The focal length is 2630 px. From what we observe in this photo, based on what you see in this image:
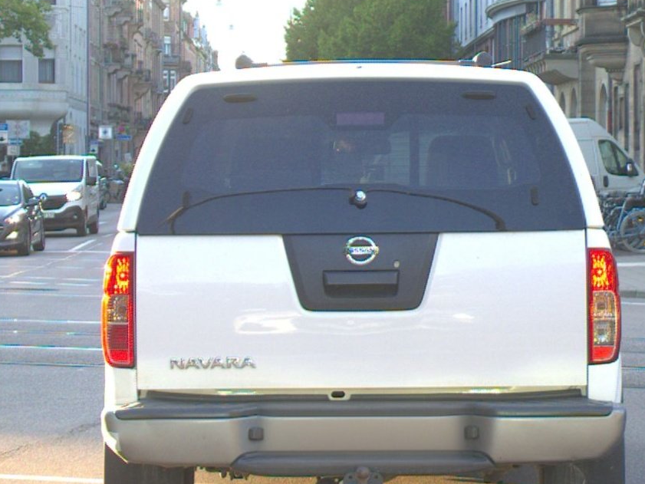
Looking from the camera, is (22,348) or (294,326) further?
(22,348)

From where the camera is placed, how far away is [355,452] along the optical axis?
8.40m

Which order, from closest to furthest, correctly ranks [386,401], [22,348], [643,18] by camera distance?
1. [386,401]
2. [22,348]
3. [643,18]

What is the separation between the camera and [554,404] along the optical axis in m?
8.35

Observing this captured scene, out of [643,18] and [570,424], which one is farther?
[643,18]

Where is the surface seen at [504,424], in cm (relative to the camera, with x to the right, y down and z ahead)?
(58, 58, 842)

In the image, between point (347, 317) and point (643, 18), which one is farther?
point (643, 18)

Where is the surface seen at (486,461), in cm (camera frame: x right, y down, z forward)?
(52, 69, 830)

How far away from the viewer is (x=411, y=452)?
27.5ft

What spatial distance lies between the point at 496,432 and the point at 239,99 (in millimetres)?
1372

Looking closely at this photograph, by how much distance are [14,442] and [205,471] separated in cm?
574

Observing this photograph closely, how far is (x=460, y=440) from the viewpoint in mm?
8403

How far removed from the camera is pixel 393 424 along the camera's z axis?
8.44 meters

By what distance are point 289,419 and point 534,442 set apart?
2.57ft

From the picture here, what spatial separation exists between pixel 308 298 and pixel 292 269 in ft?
0.37

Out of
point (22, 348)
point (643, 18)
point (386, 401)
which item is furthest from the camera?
point (643, 18)

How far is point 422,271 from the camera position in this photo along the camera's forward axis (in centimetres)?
837

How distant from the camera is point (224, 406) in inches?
331

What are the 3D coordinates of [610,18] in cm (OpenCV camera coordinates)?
(749, -577, 6811)

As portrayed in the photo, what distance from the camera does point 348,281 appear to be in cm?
839

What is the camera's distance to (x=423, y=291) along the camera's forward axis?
8.37m

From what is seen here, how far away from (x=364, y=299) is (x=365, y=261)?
12 centimetres

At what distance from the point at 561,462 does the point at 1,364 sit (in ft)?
37.7
